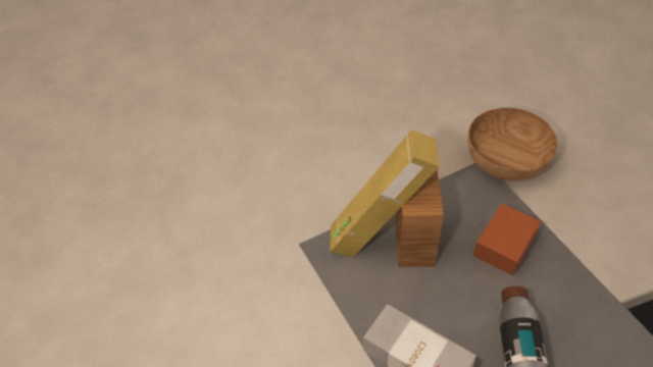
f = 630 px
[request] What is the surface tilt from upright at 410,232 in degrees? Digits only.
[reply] 0
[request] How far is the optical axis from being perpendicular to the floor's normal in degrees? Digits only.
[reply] 50
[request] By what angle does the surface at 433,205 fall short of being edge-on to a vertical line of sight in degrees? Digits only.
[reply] 90
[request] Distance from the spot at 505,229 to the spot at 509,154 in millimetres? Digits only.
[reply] 158
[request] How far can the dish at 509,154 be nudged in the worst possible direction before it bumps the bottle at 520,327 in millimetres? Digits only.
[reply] 171
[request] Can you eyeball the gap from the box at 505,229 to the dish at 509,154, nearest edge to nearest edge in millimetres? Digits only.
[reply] 48
